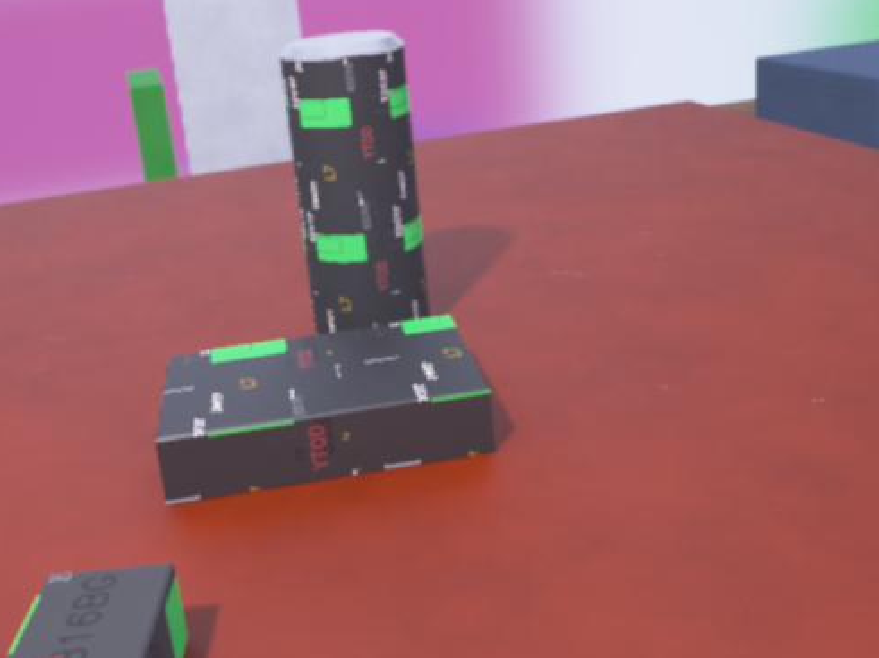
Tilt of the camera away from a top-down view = 68°
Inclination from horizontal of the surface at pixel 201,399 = 0°
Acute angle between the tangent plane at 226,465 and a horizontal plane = 90°
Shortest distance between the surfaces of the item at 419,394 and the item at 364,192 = 3.0 cm
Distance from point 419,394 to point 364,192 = 11.1 cm
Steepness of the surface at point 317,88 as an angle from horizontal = 90°
